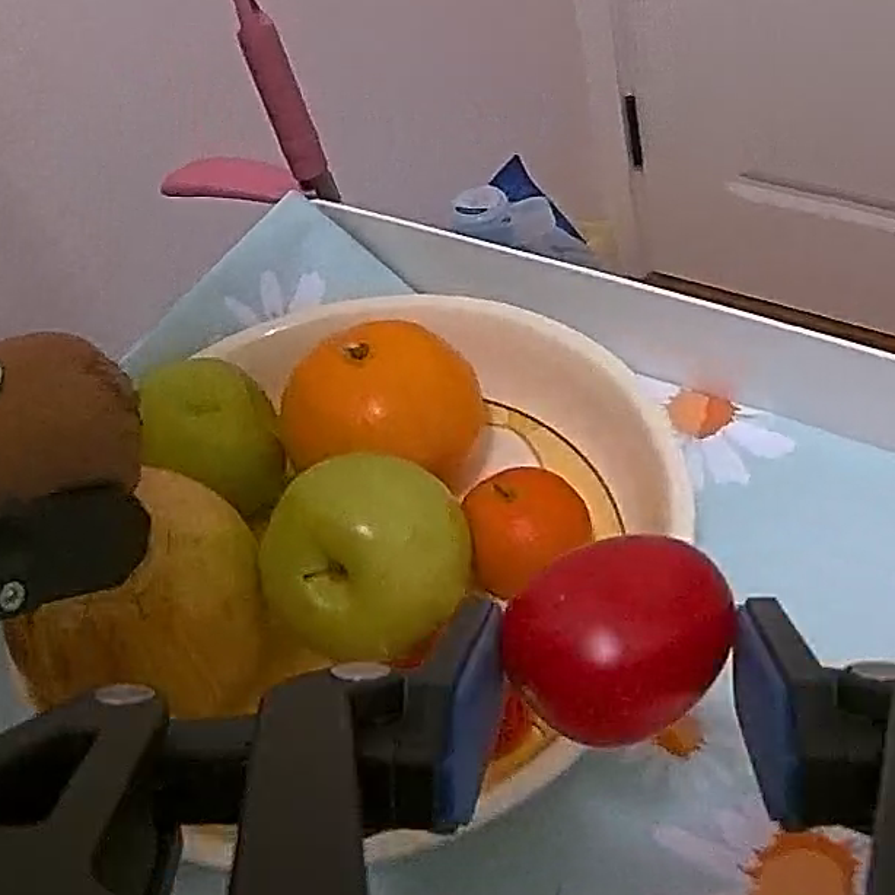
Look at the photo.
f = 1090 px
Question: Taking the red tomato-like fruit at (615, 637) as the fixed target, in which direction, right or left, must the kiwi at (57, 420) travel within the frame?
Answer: Right.

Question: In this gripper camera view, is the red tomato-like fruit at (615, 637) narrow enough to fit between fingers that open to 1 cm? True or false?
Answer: False.

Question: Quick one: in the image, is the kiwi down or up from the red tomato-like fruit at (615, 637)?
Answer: Up.

